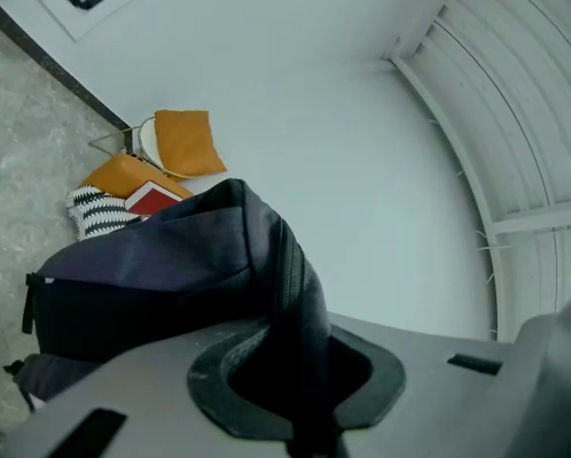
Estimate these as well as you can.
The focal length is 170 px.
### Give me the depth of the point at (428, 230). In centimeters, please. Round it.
Maybe 124 centimeters.

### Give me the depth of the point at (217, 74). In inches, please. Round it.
Looks like 40 inches.

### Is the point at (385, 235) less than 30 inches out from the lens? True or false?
false

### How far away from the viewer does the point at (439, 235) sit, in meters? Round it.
About 1.24 meters from the camera.

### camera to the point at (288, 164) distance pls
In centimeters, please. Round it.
It's 121 centimeters away.

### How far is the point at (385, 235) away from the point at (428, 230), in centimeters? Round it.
Straight line: 46 centimeters.

